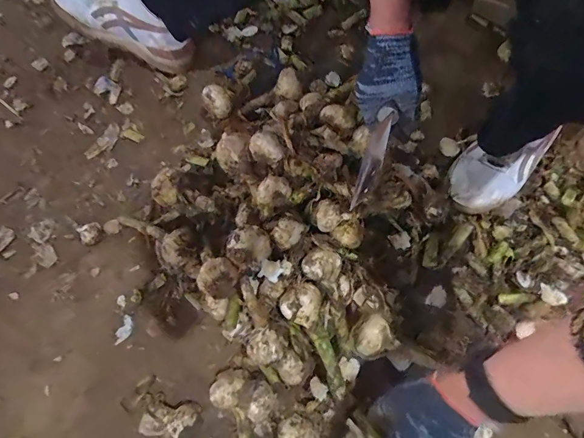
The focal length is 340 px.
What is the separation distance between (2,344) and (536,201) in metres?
0.892

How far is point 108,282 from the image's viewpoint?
583 millimetres

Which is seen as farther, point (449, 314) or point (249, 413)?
point (449, 314)

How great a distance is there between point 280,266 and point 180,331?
209 mm

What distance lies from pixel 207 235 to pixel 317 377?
280 mm

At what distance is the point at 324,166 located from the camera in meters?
0.481

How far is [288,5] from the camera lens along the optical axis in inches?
26.07

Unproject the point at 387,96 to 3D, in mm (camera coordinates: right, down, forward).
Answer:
(110, -141, 391)

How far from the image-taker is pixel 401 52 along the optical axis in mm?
365

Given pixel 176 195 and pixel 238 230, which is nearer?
pixel 238 230

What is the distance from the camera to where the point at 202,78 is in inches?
26.06

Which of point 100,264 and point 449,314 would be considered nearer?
point 449,314

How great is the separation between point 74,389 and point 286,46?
0.683m

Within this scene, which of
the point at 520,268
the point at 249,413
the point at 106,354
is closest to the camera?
the point at 249,413

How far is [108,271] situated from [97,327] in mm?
91

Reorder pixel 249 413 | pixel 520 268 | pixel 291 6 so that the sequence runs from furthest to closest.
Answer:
pixel 291 6 > pixel 520 268 > pixel 249 413

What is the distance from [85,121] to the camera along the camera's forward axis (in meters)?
0.674

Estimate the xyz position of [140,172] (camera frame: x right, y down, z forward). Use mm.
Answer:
(-277, -84, 627)

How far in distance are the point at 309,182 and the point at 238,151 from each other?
0.119 meters

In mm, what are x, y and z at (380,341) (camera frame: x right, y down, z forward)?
(119, 166, 458)

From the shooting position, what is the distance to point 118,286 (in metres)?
0.580

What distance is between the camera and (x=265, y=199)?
0.480 metres

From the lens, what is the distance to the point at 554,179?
52.2cm
